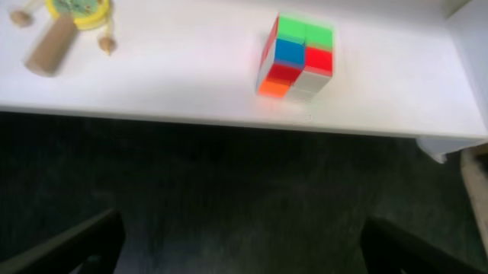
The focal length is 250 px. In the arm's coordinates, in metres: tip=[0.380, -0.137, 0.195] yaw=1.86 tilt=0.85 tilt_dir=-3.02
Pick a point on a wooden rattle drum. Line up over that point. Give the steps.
Wooden rattle drum: pixel (73, 19)
Spot straight below the gripper: (212, 222)
Error right in the picture ≈ -0.135 m
Error up in the picture ≈ 0.159 m
Picture right, in the arm's axes = (cos(yaw), sin(yaw)) = (cos(1.86), sin(1.86)) = (-0.285, 0.958)
Picture up, in the arm's axes = (-sin(yaw), cos(yaw)) = (-0.958, -0.285)
Move = error right × picture right + error up × picture up = -0.135 × (-0.285, 0.958) + 0.159 × (-0.958, -0.285) = (-0.114, -0.175) m
Target = tip + move = (0.380, -0.137) + (-0.114, -0.175) = (0.266, -0.312) m
Length of the move = √((-0.114)² + (-0.175)²) = 0.209 m
Already lined up (within 0.02 m)? 0.209 ≥ 0.02, so no
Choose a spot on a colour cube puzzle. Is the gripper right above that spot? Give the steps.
Colour cube puzzle: pixel (295, 57)
Spot straight below the gripper: (212, 222)
Error right in the picture ≈ 0.046 m
Error up in the picture ≈ 0.118 m
Picture right, in the arm's axes = (cos(yaw), sin(yaw)) = (cos(1.86), sin(1.86)) = (-0.285, 0.958)
Picture up, in the arm's axes = (-sin(yaw), cos(yaw)) = (-0.958, -0.285)
Move = error right × picture right + error up × picture up = 0.046 × (-0.285, 0.958) + 0.118 × (-0.958, -0.285) = (-0.126, 0.010) m
Target = tip + move = (0.380, -0.137) + (-0.126, 0.010) = (0.254, -0.127) m
Length of the move = √((-0.126)² + 0.010²) = 0.126 m
Lined up (within 0.02 m)? 0.126 ≥ 0.02, so no
